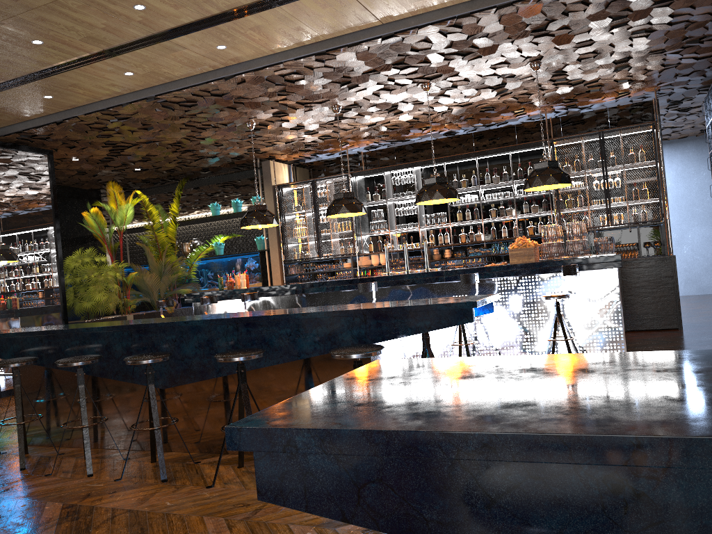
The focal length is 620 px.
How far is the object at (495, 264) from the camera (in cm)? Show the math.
Edge pixels: (485, 265), (509, 263)
Actual size ≈ 29.6 cm
Size in the image = sqrt((509 - 485)^2 + (265 - 263)^2) = 24 px
Depth = focal length * actual size / size in the image = 620 * 29.6 / 24 = 764.7 cm
